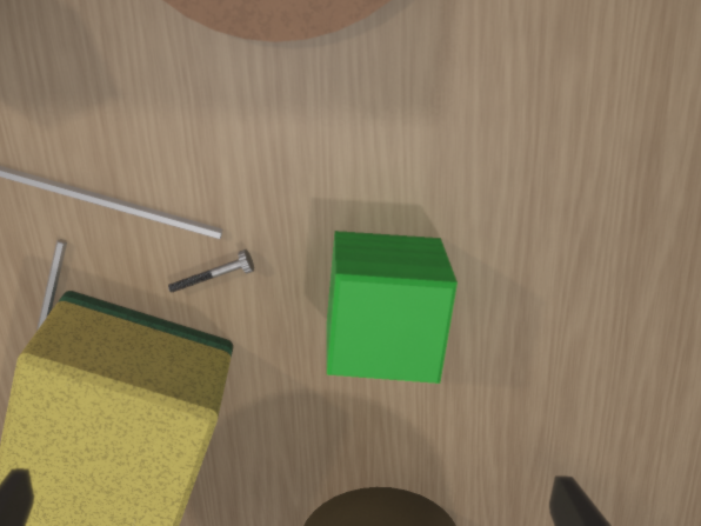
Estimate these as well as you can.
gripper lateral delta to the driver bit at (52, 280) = left: 7.4 cm
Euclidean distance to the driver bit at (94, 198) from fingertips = 12.1 cm
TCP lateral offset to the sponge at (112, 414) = left: 4.9 cm
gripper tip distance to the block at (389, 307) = 7.9 cm
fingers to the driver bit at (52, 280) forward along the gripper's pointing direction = 10.7 cm
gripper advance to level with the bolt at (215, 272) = 10.3 cm
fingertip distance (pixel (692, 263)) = 15.6 cm
